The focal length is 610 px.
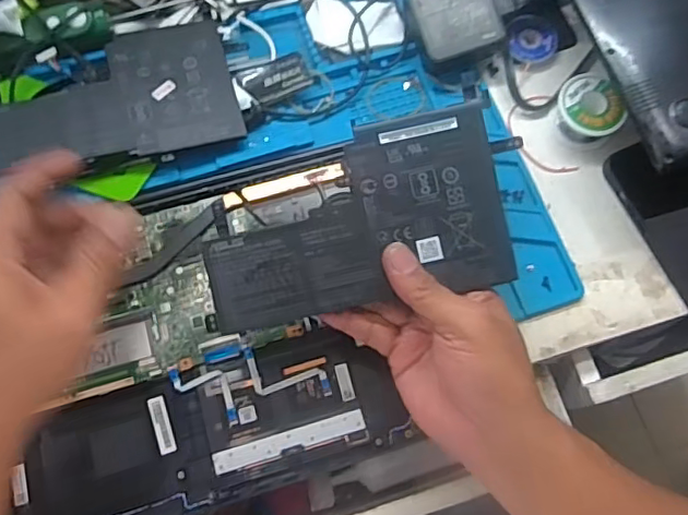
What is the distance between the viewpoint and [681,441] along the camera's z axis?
1.132 metres

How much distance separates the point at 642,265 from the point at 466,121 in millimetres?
197

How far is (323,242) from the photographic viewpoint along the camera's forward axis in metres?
0.379

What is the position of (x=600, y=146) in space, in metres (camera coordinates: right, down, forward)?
(0.208, -0.090, 0.494)

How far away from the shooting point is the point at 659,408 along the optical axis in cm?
114.5

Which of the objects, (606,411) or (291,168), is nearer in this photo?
(291,168)

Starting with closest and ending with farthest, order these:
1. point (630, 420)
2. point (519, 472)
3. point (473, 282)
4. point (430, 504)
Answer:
point (519, 472) → point (473, 282) → point (430, 504) → point (630, 420)

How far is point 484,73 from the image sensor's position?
52.3 cm

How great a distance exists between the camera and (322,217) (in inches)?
14.96

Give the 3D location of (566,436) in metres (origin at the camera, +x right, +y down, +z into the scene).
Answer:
(0.127, 0.103, 0.349)

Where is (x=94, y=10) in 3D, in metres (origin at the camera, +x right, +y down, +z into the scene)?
(-0.201, -0.199, 0.490)

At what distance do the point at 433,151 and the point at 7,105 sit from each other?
32.0 centimetres

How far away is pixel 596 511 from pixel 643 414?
3.023 ft

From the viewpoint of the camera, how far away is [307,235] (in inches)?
14.89

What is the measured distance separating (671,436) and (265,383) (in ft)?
3.295

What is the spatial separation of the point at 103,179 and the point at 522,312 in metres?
0.333

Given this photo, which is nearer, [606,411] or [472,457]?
[472,457]

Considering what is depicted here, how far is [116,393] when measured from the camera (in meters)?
0.421

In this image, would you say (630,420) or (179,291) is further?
(630,420)

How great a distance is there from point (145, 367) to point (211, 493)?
9.7 centimetres

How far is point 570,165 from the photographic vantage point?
495mm

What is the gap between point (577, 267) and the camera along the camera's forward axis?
0.468 metres

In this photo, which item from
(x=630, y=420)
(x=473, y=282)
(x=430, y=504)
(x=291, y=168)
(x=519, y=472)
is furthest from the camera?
(x=630, y=420)
